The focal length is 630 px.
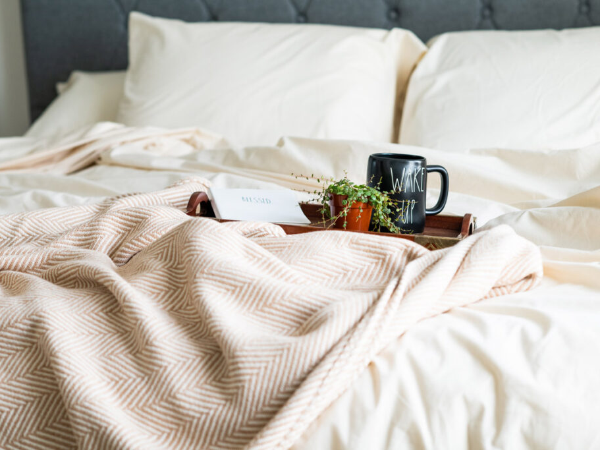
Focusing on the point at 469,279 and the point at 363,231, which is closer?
the point at 469,279

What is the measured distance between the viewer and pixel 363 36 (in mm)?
1946

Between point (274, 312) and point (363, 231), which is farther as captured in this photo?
point (363, 231)

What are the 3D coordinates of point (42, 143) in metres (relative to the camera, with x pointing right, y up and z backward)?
(-0.72, 0.23, -1.77)

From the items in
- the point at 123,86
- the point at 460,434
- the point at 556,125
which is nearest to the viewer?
the point at 460,434

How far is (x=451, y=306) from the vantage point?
659 mm

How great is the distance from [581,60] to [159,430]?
4.94 feet

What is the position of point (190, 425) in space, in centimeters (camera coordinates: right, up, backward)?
(-10, -18, -56)

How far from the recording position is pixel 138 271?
747mm

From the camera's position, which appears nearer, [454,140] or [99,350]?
[99,350]

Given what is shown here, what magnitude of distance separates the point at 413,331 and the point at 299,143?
843mm

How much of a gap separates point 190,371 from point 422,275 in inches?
9.9

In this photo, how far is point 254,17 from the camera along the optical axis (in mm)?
2261

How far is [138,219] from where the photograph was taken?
0.89 meters

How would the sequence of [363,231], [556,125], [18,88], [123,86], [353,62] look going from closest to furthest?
[363,231], [556,125], [353,62], [123,86], [18,88]

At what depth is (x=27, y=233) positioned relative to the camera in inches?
36.3

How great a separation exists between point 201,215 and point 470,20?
1.41m

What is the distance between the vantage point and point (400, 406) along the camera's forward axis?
55 centimetres

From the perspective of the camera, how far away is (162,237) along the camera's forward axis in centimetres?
77

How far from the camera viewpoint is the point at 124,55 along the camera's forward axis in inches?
94.7

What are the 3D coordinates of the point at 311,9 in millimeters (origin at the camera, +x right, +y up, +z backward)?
(42, 757, -2211)

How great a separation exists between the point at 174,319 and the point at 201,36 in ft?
4.99

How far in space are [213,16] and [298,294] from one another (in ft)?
6.26
